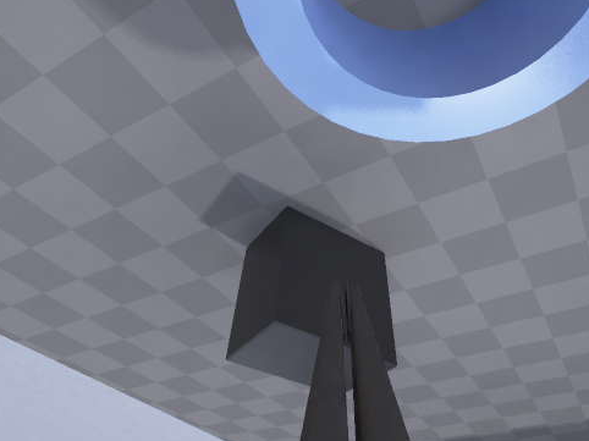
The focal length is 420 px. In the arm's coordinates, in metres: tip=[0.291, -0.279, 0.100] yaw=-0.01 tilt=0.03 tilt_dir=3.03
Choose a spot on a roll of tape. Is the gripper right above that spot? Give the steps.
Roll of tape: at (480, 54)
Spot straight below the gripper: (339, 118)
Gap right in the picture ≈ 0.043 m
Gap up in the picture ≈ 0.046 m
Picture right, in the arm's axes = (cos(yaw), sin(yaw)) = (cos(-0.01), sin(-0.01)) = (1.000, -0.010)
Picture up, in the arm's axes = (-sin(yaw), cos(yaw)) = (0.010, 1.000)
Move = gap right × picture right + gap up × picture up = 0.043 × (1.000, -0.010) + 0.046 × (0.010, 1.000) = (0.043, 0.046) m
Goal = tip + move = (0.291, -0.279) + (0.043, 0.046) = (0.334, -0.233) m
Length of the move = √(0.043² + 0.046²) = 0.063 m
Lined up (within 0.02 m)? 0.063 ≥ 0.02, so no
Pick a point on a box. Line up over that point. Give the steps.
Box: at (299, 293)
Spot straight below the gripper: (339, 118)
Gap right in the picture ≈ -0.015 m
Gap up in the picture ≈ -0.063 m
Picture right, in the arm's axes = (cos(yaw), sin(yaw)) = (cos(-0.01), sin(-0.01)) = (1.000, -0.010)
Picture up, in the arm's axes = (-sin(yaw), cos(yaw)) = (0.010, 1.000)
Move = gap right × picture right + gap up × picture up = -0.015 × (1.000, -0.010) + (-0.063) × (0.010, 1.000) = (-0.016, -0.063) m
Goal = tip + move = (0.291, -0.279) + (-0.016, -0.063) = (0.275, -0.342) m
Length of the move = √((-0.016)² + (-0.063)²) = 0.065 m
Lined up to begin with (within 0.02 m)? 0.065 ≥ 0.02, so no
